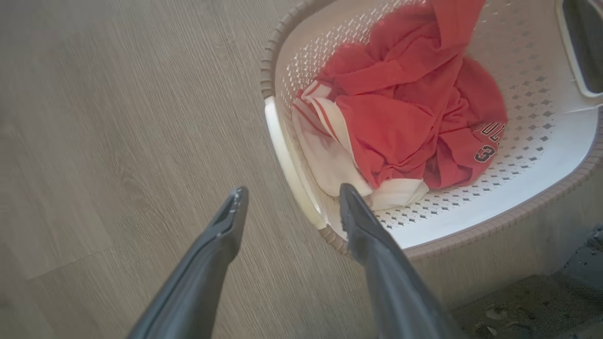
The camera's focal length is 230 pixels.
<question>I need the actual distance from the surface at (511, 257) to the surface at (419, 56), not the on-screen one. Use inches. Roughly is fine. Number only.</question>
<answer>14</answer>
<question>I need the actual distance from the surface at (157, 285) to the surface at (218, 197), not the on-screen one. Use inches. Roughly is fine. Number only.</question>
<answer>7</answer>
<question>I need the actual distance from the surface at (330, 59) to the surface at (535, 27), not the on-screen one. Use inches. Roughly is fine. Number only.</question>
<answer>8</answer>
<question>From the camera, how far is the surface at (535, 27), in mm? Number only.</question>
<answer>216</answer>
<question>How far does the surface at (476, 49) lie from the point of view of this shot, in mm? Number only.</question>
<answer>276</answer>
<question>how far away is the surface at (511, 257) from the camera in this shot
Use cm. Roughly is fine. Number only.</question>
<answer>36</answer>
